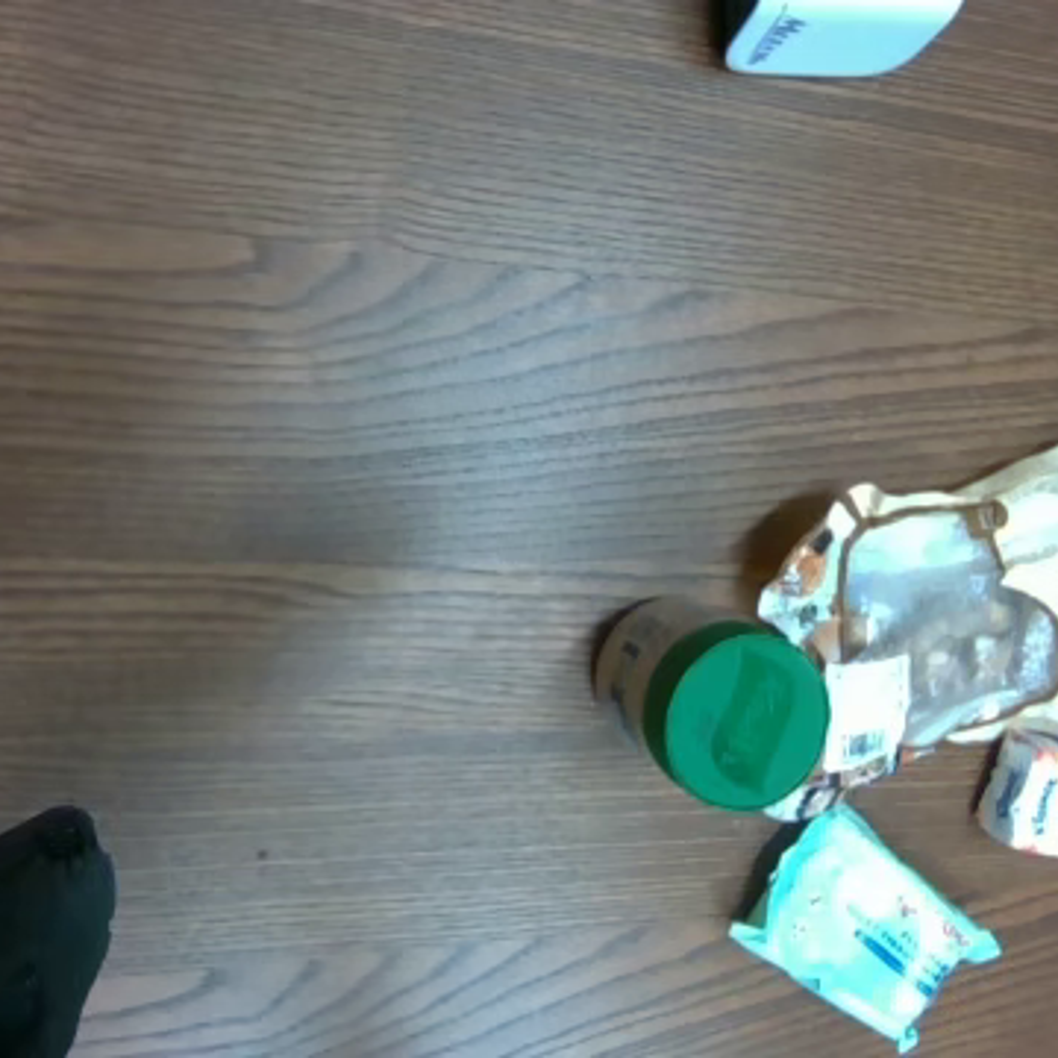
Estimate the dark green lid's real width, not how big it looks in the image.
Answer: 6.6 centimetres
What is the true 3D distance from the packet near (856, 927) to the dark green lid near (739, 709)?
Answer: 16.7 centimetres
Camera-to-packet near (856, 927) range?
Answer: 43.5 centimetres
